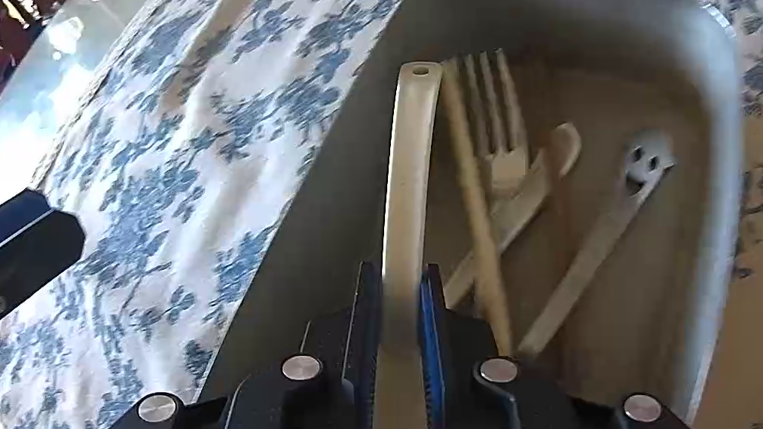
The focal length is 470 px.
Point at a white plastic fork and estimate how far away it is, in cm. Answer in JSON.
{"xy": [503, 148], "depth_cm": 16.8}
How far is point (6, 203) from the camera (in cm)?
12.4
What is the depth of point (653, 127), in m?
0.160
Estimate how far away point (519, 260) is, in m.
0.157
